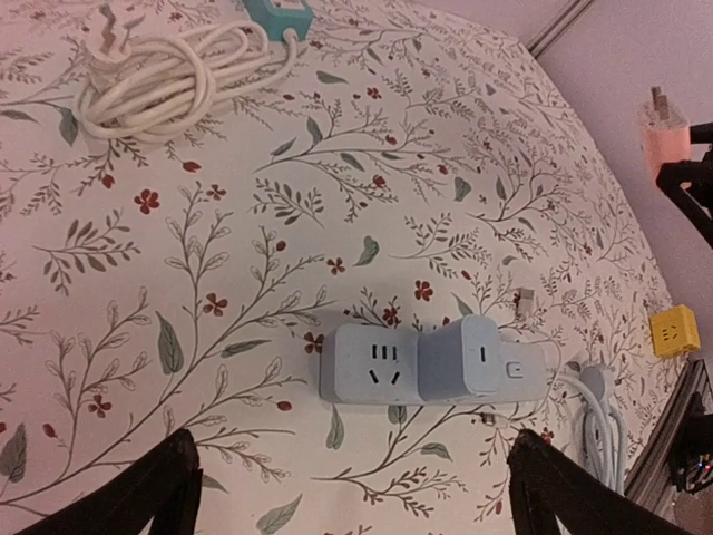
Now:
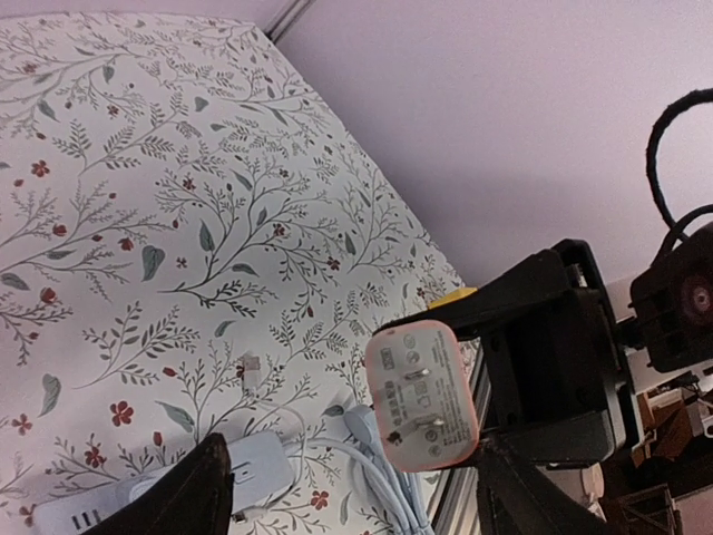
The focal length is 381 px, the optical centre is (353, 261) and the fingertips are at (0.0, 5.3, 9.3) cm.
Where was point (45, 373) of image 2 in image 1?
[367, 235]
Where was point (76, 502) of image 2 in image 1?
[380, 332]
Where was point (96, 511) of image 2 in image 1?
[395, 348]
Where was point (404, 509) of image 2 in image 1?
[608, 474]
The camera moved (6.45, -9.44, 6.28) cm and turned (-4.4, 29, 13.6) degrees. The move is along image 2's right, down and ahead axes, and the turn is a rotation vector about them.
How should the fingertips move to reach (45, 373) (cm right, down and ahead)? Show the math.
Match in image 1: (367, 235)
Lens distortion: too large to triangulate
Estimated depth: about 17.7 cm
Right of the camera: about -19.3 cm
Down from the camera: about 7.0 cm
Offset = (right, down, depth) - fingertips = (-19.3, 7.0, 17.7) - (0.0, 5.3, 9.3) = (-19.3, 1.7, 8.4) cm
Would the fingertips close on that exact spot? no
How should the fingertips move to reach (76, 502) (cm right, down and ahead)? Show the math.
Match in image 1: (380, 332)
Lens distortion: too large to triangulate
Estimated depth: about 13.6 cm
Right of the camera: about -14.6 cm
Down from the camera: about 12.7 cm
Offset = (right, down, depth) - fingertips = (-14.6, 12.7, 13.6) - (0.0, 5.3, 9.3) = (-14.6, 7.4, 4.3) cm
Would the fingertips close on that exact spot? no
